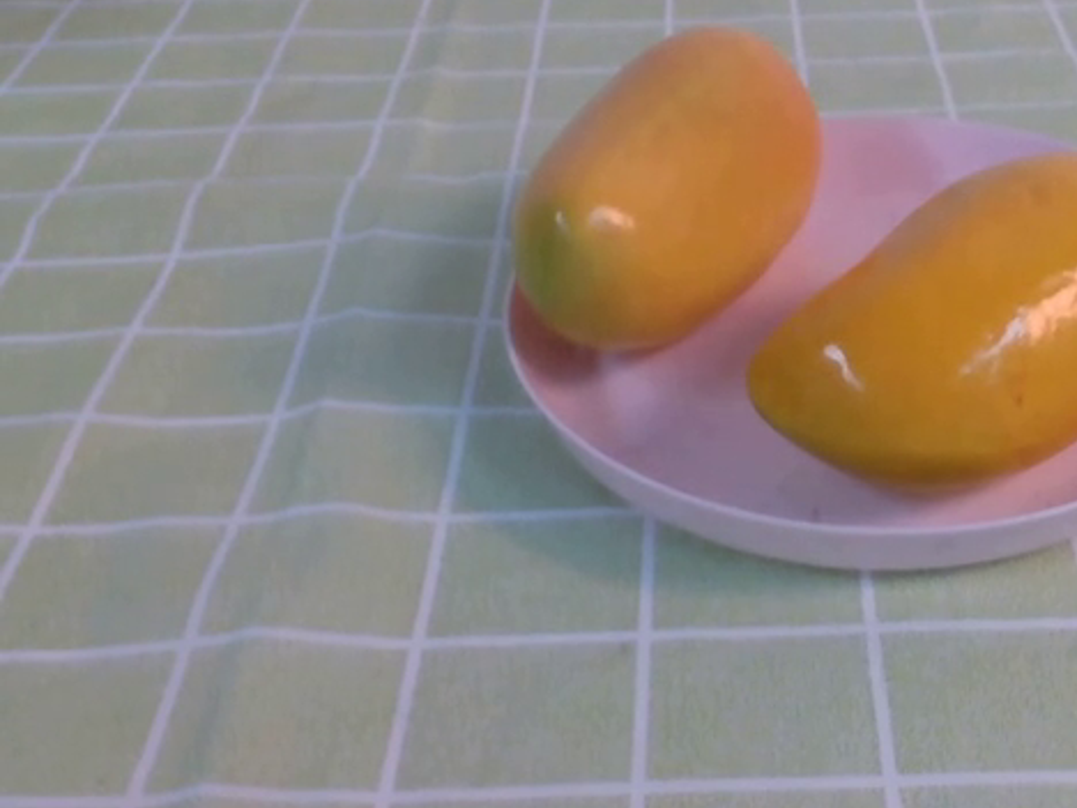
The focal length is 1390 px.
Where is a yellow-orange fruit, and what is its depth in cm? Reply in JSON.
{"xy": [661, 201], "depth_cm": 31.1}
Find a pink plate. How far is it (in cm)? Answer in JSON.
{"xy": [661, 427], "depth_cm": 34.2}
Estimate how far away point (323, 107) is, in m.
0.49
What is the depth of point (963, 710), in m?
0.27
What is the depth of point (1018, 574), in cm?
30.2
